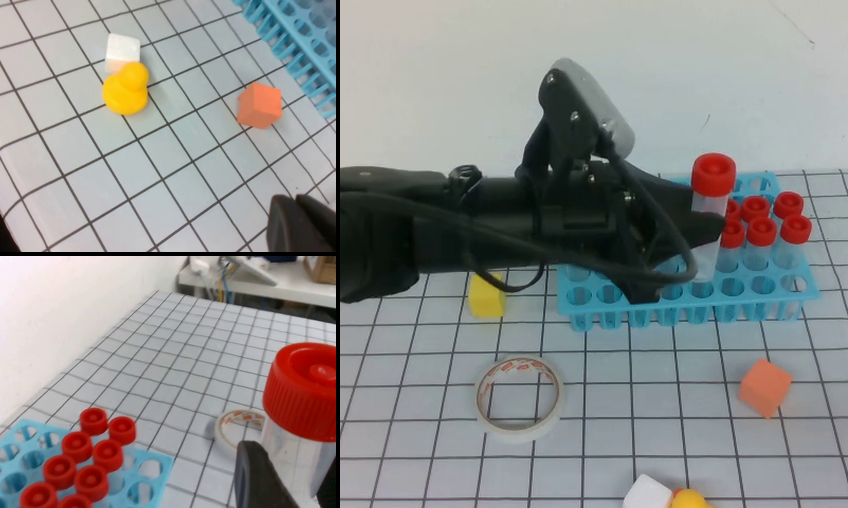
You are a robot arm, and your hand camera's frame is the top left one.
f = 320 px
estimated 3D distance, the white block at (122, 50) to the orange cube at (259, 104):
6.1 inches
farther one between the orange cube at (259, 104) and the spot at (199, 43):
the spot at (199, 43)
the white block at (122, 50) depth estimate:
12.9 inches
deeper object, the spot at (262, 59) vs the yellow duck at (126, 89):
the spot at (262, 59)
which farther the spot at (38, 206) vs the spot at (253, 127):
the spot at (253, 127)
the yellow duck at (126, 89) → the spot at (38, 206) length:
5.2 inches
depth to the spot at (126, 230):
11.3 inches
